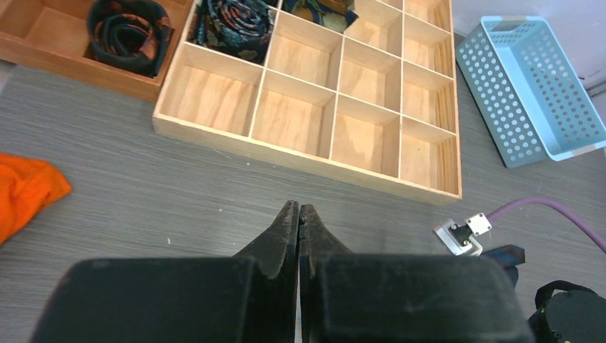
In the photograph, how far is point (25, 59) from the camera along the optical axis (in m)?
0.351

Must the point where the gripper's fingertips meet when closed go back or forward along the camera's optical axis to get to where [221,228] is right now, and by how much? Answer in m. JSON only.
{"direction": "forward", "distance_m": 0.234}

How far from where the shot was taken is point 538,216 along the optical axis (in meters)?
0.579

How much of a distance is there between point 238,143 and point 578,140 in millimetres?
694

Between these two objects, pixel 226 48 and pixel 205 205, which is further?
pixel 226 48

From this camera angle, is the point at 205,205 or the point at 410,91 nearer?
the point at 205,205

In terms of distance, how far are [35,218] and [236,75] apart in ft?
0.948

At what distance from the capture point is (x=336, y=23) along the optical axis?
1.556ft

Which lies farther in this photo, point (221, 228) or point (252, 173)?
point (252, 173)

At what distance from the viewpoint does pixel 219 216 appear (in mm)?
387

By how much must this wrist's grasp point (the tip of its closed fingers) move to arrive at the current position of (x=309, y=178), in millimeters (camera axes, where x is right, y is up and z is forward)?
(13, 11, 295)

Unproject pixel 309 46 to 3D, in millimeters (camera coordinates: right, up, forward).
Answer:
(12, 210, 511)

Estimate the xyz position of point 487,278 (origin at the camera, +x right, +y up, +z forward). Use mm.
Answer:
(20, -11, 33)

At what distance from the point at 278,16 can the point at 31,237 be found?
41.0 cm

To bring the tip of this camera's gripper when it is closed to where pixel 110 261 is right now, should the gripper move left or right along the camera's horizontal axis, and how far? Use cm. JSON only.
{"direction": "left", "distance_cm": 1.9}

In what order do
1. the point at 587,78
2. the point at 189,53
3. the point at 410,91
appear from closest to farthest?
the point at 189,53 → the point at 410,91 → the point at 587,78

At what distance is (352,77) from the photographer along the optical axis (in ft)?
1.716

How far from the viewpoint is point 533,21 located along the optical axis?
63.0cm

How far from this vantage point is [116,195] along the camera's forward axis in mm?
355

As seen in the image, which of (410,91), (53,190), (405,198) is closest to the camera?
(53,190)

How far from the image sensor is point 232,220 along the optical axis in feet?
1.282

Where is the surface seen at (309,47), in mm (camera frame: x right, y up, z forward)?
(11, 209, 510)

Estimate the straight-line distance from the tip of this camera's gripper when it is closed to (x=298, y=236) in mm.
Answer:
48

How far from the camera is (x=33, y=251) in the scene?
315mm

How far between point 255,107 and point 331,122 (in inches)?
4.28

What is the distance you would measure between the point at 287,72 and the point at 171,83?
17.8 centimetres

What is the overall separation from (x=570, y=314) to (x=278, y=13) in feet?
1.540
